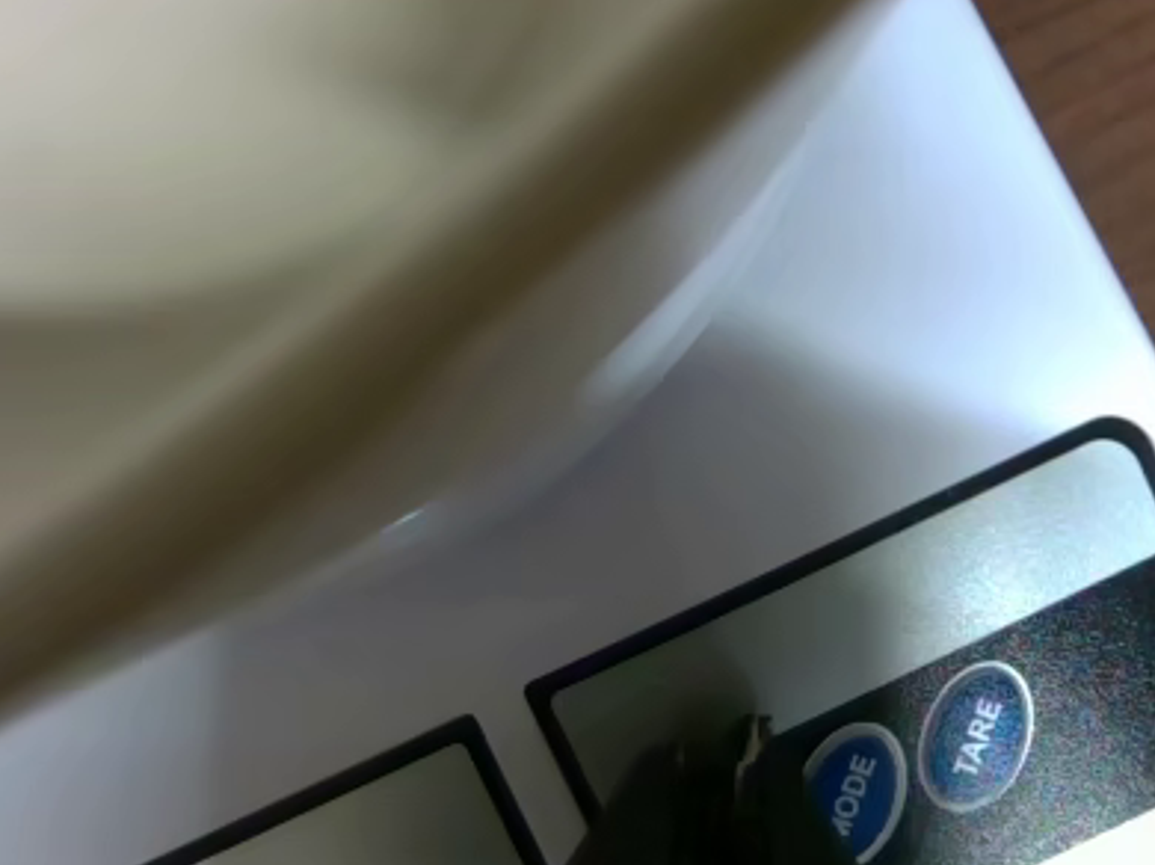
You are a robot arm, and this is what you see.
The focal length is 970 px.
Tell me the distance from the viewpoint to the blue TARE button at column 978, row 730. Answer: 9.6 cm
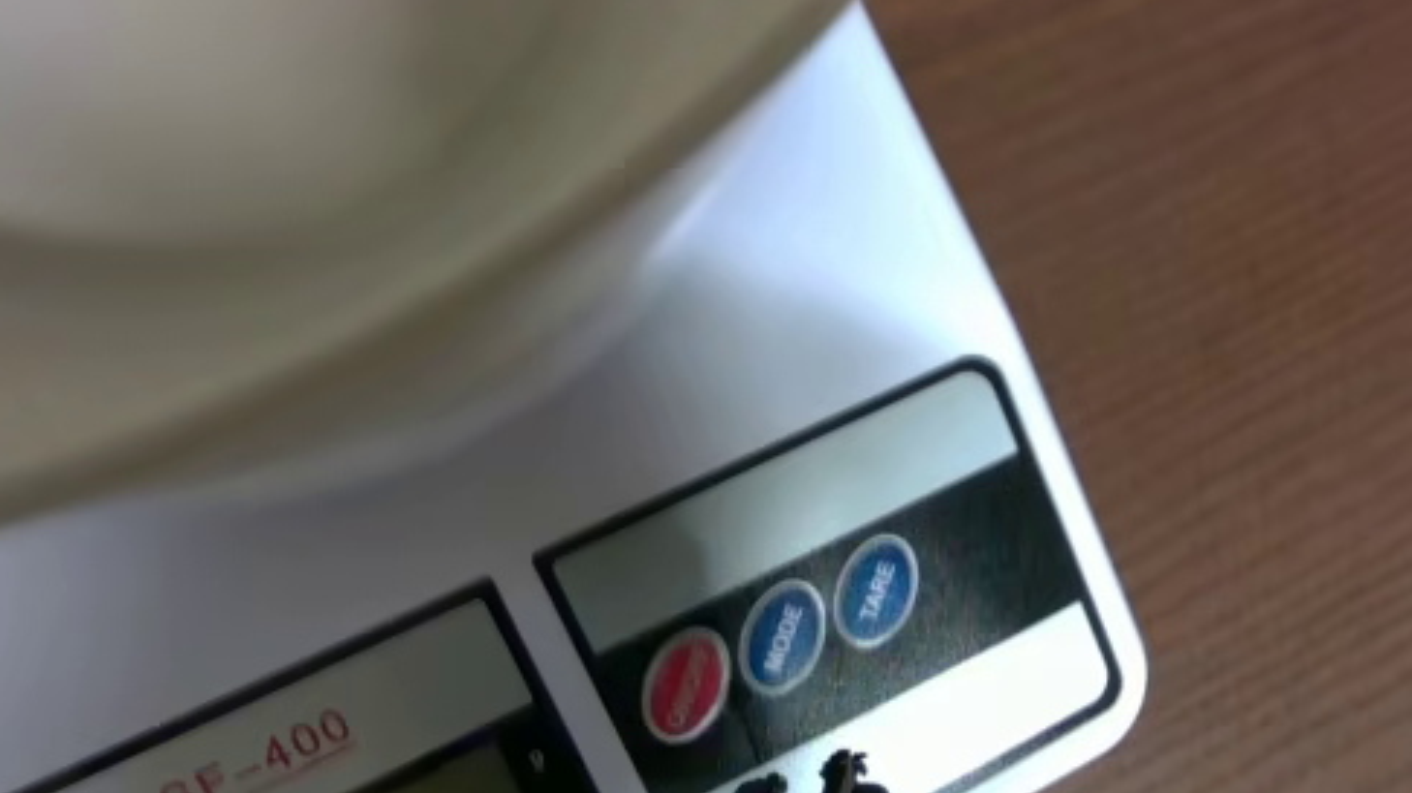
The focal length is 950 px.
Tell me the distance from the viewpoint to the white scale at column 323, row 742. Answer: 11.4 cm
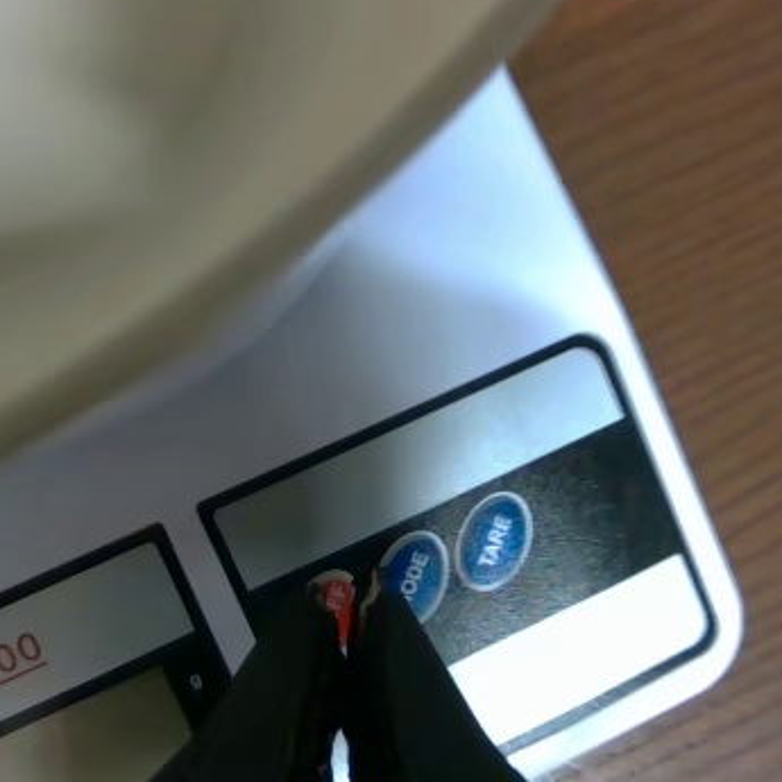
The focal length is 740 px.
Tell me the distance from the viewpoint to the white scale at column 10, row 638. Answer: 10.5 cm
